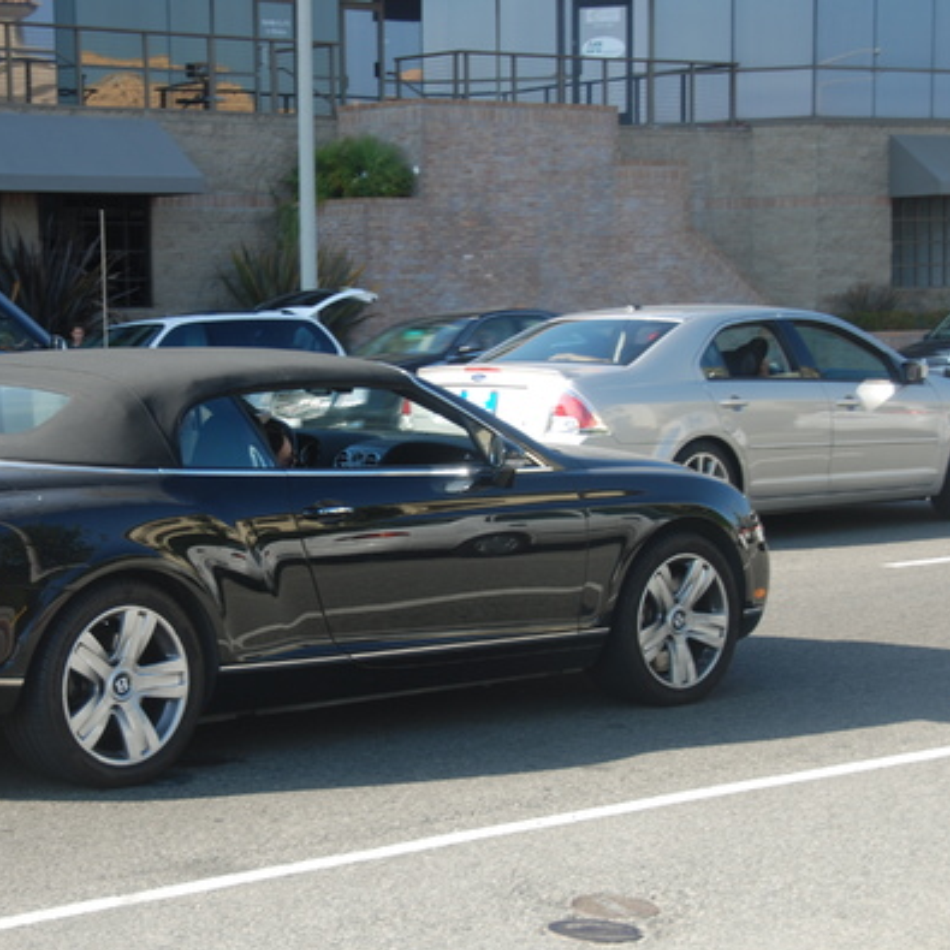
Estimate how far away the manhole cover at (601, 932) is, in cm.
502.7
